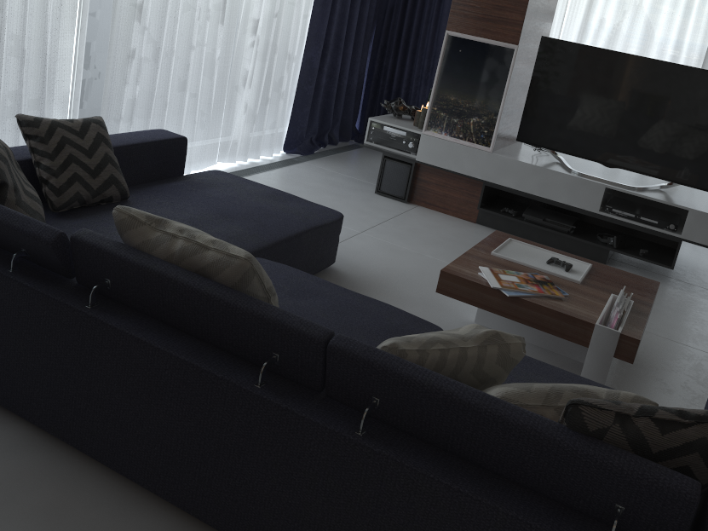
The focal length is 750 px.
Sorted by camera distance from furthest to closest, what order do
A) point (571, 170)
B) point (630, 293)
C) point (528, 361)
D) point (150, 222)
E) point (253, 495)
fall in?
point (571, 170), point (630, 293), point (528, 361), point (150, 222), point (253, 495)

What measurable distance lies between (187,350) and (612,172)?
3808 millimetres

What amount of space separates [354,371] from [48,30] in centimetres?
266

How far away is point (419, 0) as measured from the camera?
6.23 m

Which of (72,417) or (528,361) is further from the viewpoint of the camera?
(528,361)

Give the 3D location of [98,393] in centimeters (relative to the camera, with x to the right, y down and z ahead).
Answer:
(-68, 34, 206)

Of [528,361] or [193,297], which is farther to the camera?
[528,361]

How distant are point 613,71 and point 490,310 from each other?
7.54ft

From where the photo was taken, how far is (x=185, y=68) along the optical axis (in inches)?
175

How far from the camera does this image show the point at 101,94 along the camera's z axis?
4.25m

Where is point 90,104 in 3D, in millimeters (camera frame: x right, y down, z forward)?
(-1493, -910, 4202)

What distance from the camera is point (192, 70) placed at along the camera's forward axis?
14.7 feet

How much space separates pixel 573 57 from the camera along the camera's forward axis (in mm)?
4633

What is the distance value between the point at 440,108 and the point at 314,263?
186 cm

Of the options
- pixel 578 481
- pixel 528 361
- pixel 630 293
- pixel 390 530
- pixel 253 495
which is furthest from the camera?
pixel 630 293

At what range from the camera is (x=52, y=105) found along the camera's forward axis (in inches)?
148

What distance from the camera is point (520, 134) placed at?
491cm

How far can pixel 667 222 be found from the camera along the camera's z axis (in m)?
4.45

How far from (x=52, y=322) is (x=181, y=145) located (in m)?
1.82

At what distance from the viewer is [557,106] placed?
15.6ft

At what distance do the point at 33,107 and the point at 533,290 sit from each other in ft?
8.31

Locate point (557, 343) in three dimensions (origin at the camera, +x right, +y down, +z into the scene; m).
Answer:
(0.90, 0.34, 3.38)

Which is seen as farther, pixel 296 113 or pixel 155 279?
pixel 296 113
